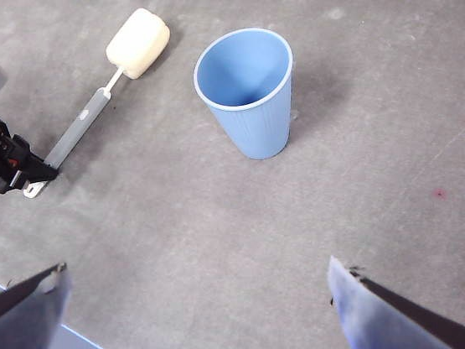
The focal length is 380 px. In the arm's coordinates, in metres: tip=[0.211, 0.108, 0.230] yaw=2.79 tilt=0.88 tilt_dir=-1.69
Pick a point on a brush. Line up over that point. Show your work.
Brush: at (85, 127)
Where the gripper would land: (270, 346)
Error right in the picture ≈ -0.220 m
Error up in the picture ≈ 0.271 m
Picture right, in the arm's axes = (cos(yaw), sin(yaw)) = (cos(2.79), sin(2.79)) = (-0.939, 0.344)
Picture up, in the arm's axes = (-sin(yaw), cos(yaw)) = (-0.344, -0.939)
Move = error right × picture right + error up × picture up = -0.220 × (-0.939, 0.344) + 0.271 × (-0.344, -0.939) = (0.113, -0.330) m
New position = tip + move = (0.211, 0.108) + (0.113, -0.330) = (0.324, -0.222) m
Length of the move = √(0.113² + (-0.330)²) = 0.349 m
Lined up already (within 0.02 m)? 0.349 ≥ 0.02, so no
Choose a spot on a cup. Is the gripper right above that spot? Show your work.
Cup: at (251, 92)
Where the gripper would land: (270, 346)
Error right in the picture ≈ 0.003 m
Error up in the picture ≈ 0.241 m
Picture right, in the arm's axes = (cos(yaw), sin(yaw)) = (cos(2.79), sin(2.79)) = (-0.939, 0.344)
Picture up, in the arm's axes = (-sin(yaw), cos(yaw)) = (-0.344, -0.939)
Move = error right × picture right + error up × picture up = 0.003 × (-0.939, 0.344) + 0.241 × (-0.344, -0.939) = (-0.086, -0.225) m
New position = tip + move = (0.211, 0.108) + (-0.086, -0.225) = (0.125, -0.117) m
Length of the move = √((-0.086)² + (-0.225)²) = 0.241 m
Lined up (within 0.02 m)? 0.241 ≥ 0.02, so no
